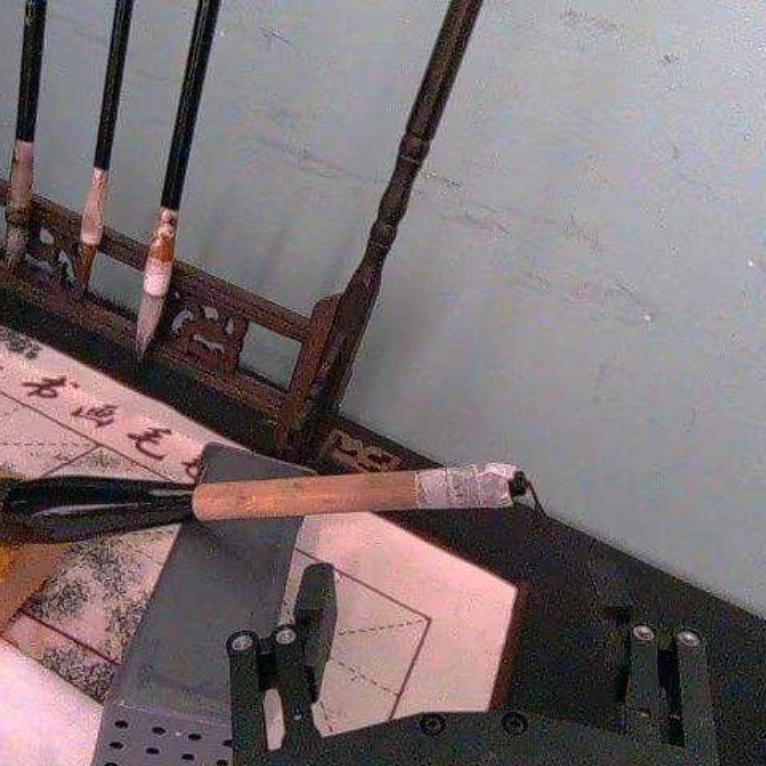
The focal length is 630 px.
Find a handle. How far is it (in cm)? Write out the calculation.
Location: (473, 485)
Endpoints: (193, 500), (517, 484)
Size in pixels = sqrt((517 - 193)^2 + (500 - 484)^2) = 324 px
Actual size: about 11.3 cm
Distance from the camera = focal length * actual size / size in pixels = 630 * 11.3 / 324 = 22.0 cm
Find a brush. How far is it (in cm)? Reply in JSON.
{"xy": [160, 251], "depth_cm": 30.3}
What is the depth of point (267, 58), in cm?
39.0
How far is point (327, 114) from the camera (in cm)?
39.2
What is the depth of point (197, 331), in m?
0.332
